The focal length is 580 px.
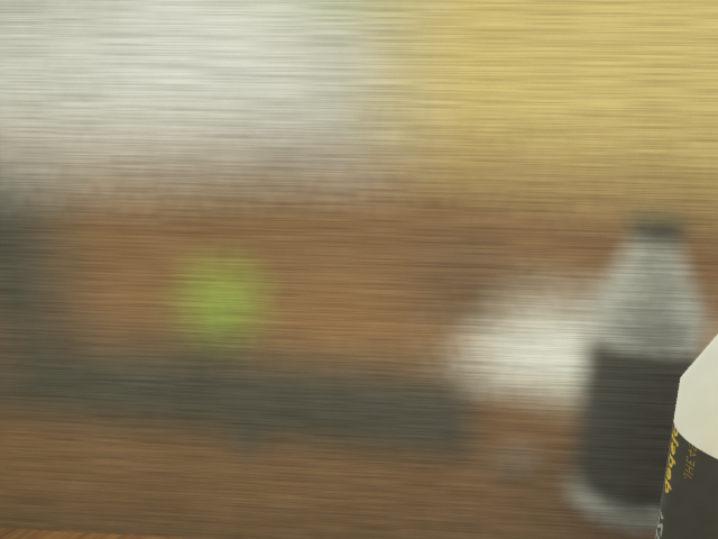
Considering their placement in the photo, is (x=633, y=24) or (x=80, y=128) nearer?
(x=633, y=24)

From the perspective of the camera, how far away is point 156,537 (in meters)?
0.341

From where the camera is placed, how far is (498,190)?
283 millimetres

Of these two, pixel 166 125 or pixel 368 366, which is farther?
pixel 368 366

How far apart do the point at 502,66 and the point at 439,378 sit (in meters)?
0.158

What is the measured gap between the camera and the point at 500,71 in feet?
0.888

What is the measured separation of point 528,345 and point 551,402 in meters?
0.034

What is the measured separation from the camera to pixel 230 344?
311 mm

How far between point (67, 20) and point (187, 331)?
0.162 meters

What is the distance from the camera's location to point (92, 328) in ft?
1.029

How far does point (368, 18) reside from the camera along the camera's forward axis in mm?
269

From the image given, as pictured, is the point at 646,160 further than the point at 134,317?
No

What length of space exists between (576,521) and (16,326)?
324 mm

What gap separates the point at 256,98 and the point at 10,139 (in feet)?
0.415

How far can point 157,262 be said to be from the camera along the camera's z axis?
0.303m

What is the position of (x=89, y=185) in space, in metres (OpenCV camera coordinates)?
(-0.136, -0.042, 0.295)

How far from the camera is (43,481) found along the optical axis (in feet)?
1.109

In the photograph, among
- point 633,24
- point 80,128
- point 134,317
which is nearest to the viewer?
point 633,24

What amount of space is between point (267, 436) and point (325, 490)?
45mm

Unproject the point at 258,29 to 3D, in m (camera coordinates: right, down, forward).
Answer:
(-0.047, -0.112, 0.273)

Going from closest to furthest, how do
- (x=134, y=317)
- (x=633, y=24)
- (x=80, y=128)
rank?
(x=633, y=24) → (x=80, y=128) → (x=134, y=317)

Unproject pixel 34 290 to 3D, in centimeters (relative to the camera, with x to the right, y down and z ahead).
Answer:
(-17.2, 1.1, 31.0)

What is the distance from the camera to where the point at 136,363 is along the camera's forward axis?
0.317 m
